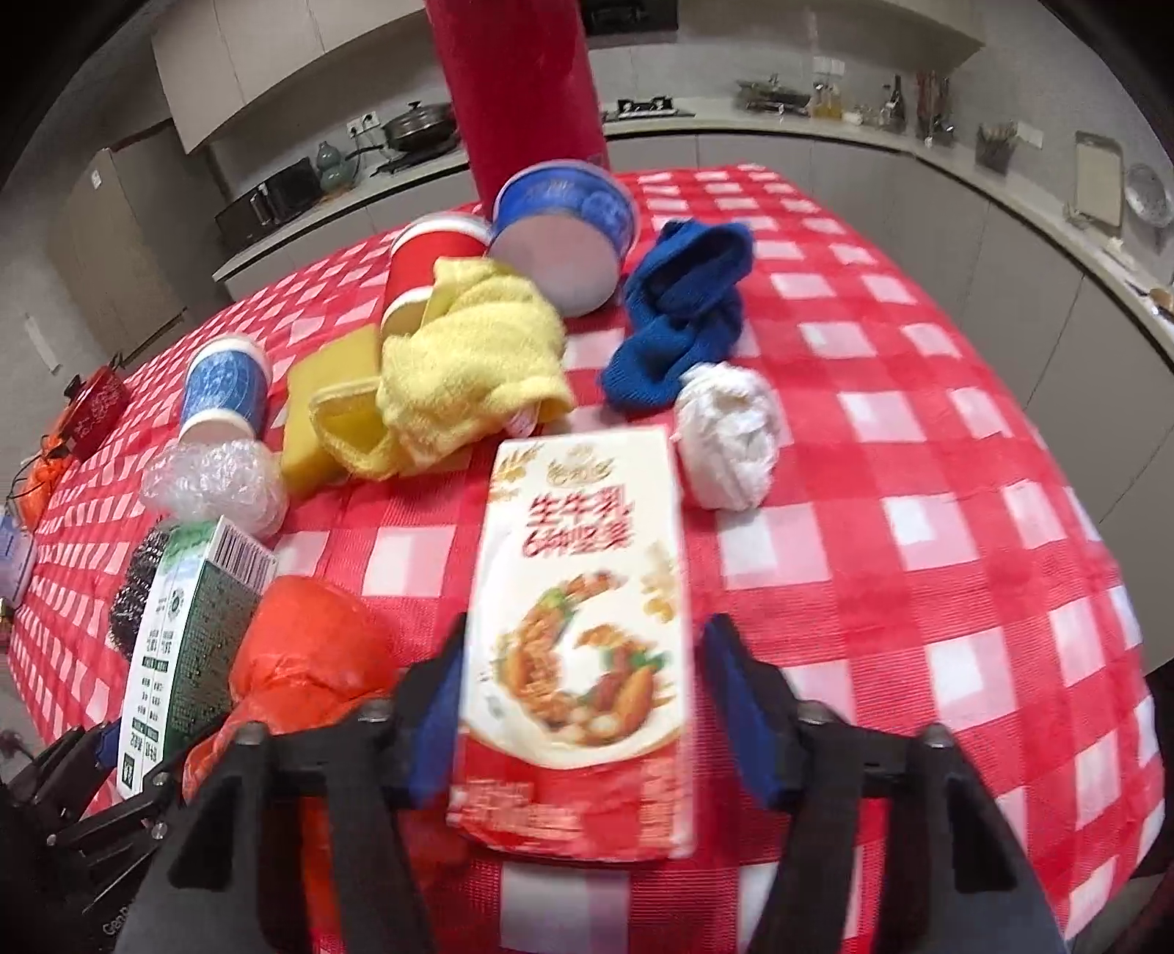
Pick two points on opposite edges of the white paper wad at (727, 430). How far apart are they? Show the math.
Actual span ~ 4.8 cm
Opposite edges: (727, 364), (727, 511)
Span in pixels = 511 - 364 = 147 px
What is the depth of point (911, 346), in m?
0.180
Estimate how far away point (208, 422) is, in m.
0.174
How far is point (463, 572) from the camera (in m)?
0.150
